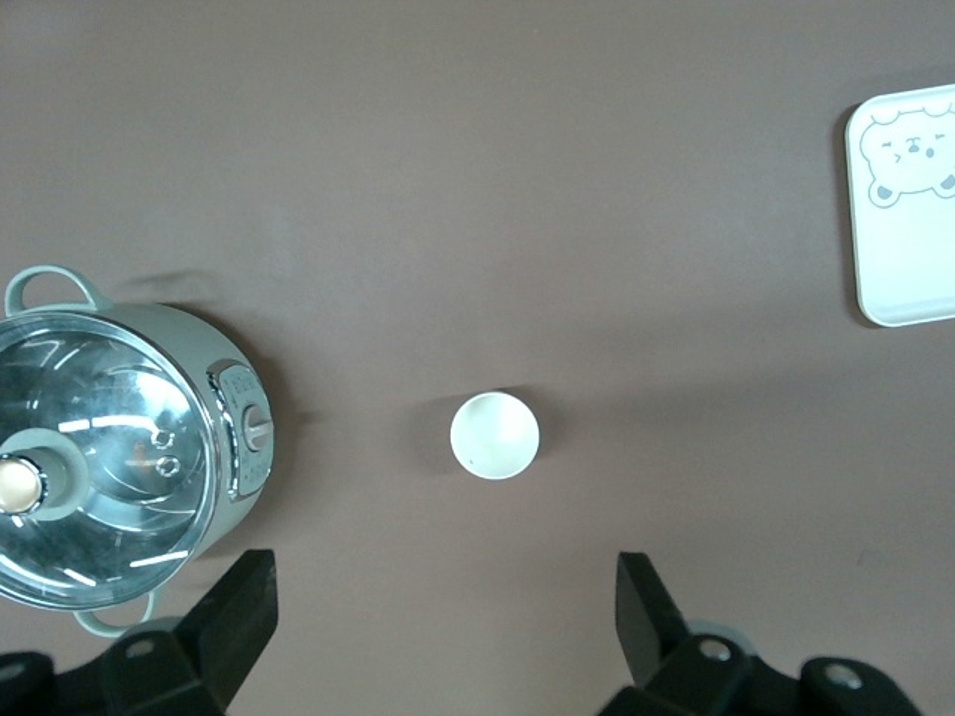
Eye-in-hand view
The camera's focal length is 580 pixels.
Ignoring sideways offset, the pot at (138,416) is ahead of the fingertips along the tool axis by 33.7cm.
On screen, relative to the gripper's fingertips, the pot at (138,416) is higher.
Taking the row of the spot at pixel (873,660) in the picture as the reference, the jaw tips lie above it.
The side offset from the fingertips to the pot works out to 29.1cm left.
